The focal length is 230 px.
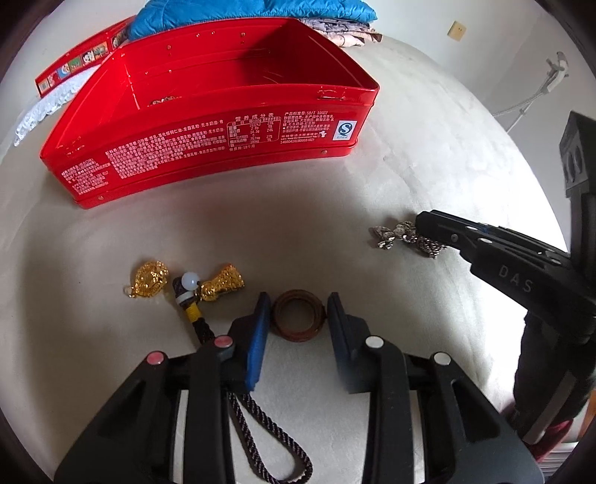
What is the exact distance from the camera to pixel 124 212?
130mm

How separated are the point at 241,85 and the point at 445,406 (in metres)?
0.30

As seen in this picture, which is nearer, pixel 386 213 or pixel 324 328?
pixel 324 328

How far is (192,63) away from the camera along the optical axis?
0.710ft

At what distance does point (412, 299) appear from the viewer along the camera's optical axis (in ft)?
0.46

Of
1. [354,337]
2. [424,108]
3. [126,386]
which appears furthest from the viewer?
[424,108]

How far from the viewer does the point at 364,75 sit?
0.13 m

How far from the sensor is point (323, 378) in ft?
0.37

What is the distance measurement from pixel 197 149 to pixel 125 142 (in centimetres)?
4.9

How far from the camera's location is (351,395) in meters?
0.11

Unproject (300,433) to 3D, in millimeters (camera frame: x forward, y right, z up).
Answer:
(97, 1, -107)

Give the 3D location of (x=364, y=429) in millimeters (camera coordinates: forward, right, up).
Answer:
(102, 40, -113)

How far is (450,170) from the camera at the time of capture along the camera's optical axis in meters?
0.21

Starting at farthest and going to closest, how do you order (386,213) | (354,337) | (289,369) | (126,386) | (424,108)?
(424,108), (386,213), (289,369), (354,337), (126,386)

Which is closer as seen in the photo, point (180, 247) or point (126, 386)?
point (126, 386)

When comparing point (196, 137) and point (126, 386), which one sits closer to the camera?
point (126, 386)

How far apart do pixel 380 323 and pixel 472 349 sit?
9.7 cm

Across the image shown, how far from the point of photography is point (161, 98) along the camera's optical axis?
0.18 meters

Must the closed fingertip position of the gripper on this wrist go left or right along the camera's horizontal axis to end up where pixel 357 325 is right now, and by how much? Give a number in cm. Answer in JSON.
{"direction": "right", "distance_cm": 2.5}

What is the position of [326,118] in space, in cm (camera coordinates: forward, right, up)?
(13.7, 1.8, 8.5)

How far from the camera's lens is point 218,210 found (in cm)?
14.2

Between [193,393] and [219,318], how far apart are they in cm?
6.8

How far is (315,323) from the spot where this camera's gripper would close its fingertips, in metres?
0.02

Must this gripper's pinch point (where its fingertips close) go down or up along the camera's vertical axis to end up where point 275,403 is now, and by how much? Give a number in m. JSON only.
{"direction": "down", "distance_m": 0.052}

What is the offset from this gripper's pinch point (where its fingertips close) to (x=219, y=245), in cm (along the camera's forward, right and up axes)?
(0.3, -4.8, 3.4)

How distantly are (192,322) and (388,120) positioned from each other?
0.27 meters

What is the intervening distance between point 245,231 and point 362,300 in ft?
0.28
